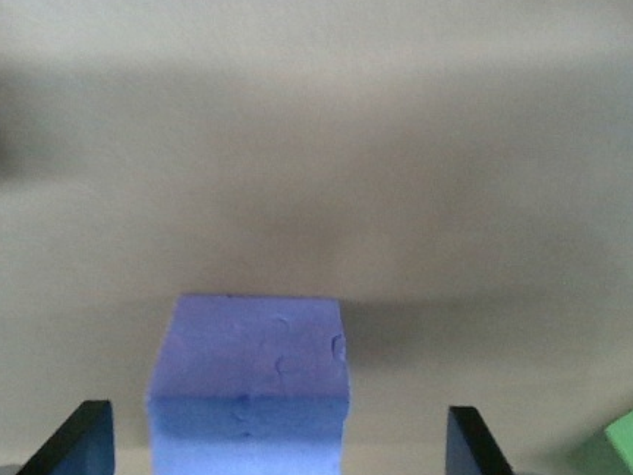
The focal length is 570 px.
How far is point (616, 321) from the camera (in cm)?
22.2
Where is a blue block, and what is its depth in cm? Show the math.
Location: (248, 386)
Endpoints: (150, 419), (343, 419)
Size in pixels = 343 - 150 = 193 px
Real size ≈ 5.3 cm
Depth = focal length × real size / size in pixels = 570 × 5.3 / 193 = 15.7 cm
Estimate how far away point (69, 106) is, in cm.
18.4
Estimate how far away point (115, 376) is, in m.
0.225
